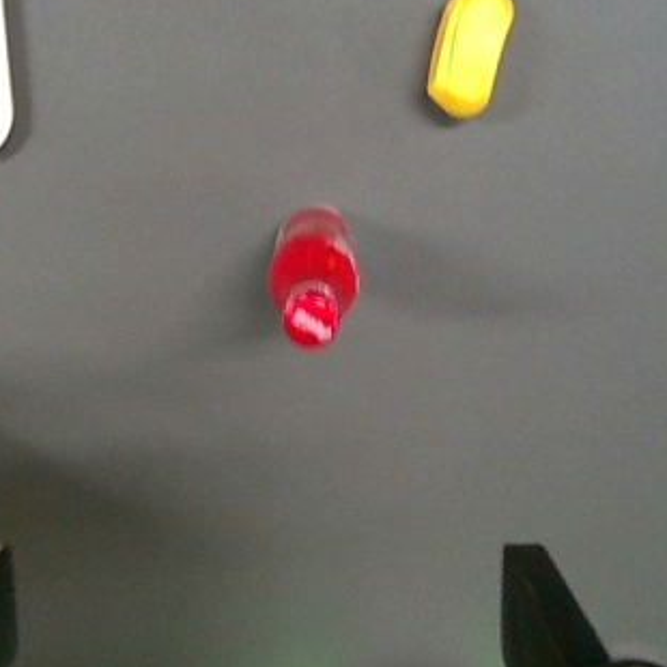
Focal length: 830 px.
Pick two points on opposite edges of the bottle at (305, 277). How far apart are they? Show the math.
True span ~ 4.9 cm
Edge pixels: (270, 277), (358, 277)
Span in the image = 358 - 270 = 88 px
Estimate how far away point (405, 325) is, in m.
0.58
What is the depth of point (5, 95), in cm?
54.7
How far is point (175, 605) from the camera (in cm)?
64.3
